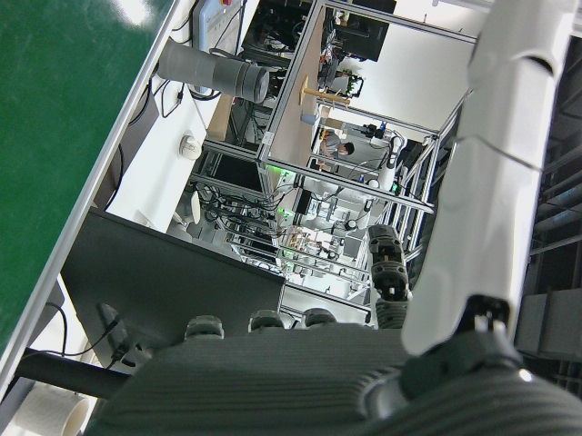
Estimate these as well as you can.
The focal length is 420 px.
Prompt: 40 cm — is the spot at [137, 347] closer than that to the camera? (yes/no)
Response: no

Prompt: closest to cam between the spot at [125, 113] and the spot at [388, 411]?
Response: spot at [388, 411]

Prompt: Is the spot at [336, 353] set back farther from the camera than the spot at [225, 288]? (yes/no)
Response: no

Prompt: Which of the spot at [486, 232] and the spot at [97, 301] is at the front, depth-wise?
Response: spot at [486, 232]

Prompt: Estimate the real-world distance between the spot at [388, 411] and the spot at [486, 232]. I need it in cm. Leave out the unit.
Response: 4.2

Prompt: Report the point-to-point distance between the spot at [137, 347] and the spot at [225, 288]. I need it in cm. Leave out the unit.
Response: 28.2

